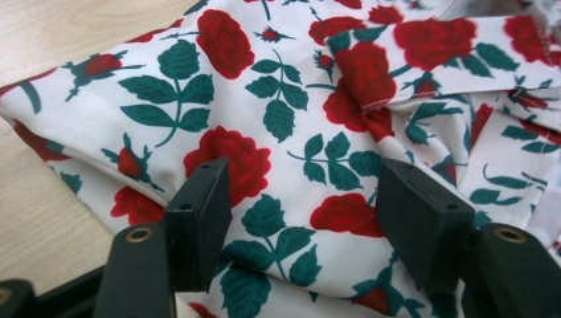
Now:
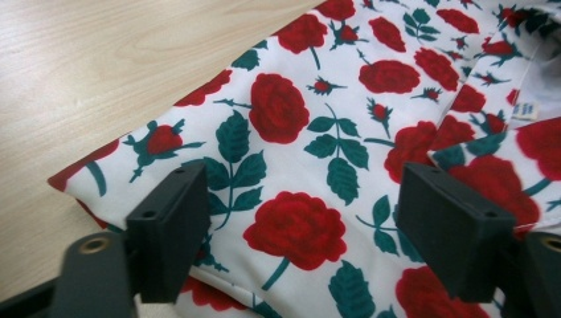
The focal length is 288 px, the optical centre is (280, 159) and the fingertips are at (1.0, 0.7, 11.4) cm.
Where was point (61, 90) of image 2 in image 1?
[11, 56]
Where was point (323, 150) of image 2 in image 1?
[264, 91]
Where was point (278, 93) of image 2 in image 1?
[225, 30]
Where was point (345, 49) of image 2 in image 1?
[298, 6]
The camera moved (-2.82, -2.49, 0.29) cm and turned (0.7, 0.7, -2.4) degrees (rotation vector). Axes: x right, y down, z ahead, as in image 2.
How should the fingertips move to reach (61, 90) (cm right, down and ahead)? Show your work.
Same point in image 1: (11, 56)
Lens distortion: small
With the camera's turn undone = (11, 56) rotated by (-0.7, -0.7, 2.4) degrees = (10, 47)
Shift in x = 10 - 61 = -51 px
Pixels from centre = 10 - 280 = -270 px
Depth = (focal length * move right - pixels from centre * move ahead) / shift = (288 * (-2.82) - (-270) * 0.29) / (-51) = (-812.16 - (-78.3)) / (-51) = -733.86 / (-51) = 14.4 cm
Right of the camera ~ -11.1 cm
Down from the camera ~ -3.5 cm
Offset = (right, down, depth) - fingertips = (-11.1, -3.5, 14.4) - (1.0, 0.7, 11.4) = (-12.1, -4.2, 3.0) cm
Between the fingers? no
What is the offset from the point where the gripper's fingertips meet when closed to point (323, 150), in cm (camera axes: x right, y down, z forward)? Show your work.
Same point in image 1: (264, 91)
Lens distortion: small
With the camera's turn undone = (264, 91) rotated by (-0.7, -0.7, 2.4) degrees = (263, 94)
Shift in x = 263 - 323 = -60 px
Pixels from centre = 263 - 280 = -17 px
Depth = (focal length * move right - pixels from centre * move ahead) / shift = (288 * (-2.82) - (-17) * 0.29) / (-60) = (-812.16 - (-4.93)) / (-60) = -807.23 / (-60) = 13.5 cm
Right of the camera = (x - centre x) * depth / focal length = (323 - 280) * 13.5 / 288 = 2.0 cm
Down from the camera = (y - centre y) * depth / focal length = (150 - 159) * 13.5 / 288 = -0.4 cm
Offset = (right, down, depth) - fingertips = (2.0, -0.4, 13.5) - (1.0, 0.7, 11.4) = (1.0, -1.1, 2.1) cm
Between the fingers? no
